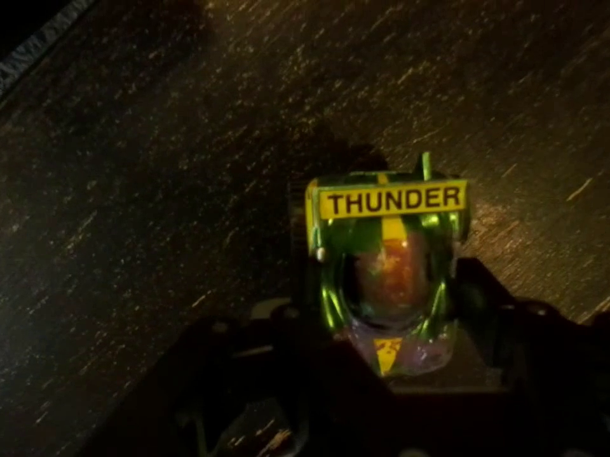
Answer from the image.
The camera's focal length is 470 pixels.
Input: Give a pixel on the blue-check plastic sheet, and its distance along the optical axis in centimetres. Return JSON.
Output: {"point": null, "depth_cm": null}
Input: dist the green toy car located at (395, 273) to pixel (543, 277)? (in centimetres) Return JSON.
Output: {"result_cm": 12.5}
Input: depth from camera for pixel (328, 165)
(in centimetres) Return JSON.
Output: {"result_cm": 21.5}
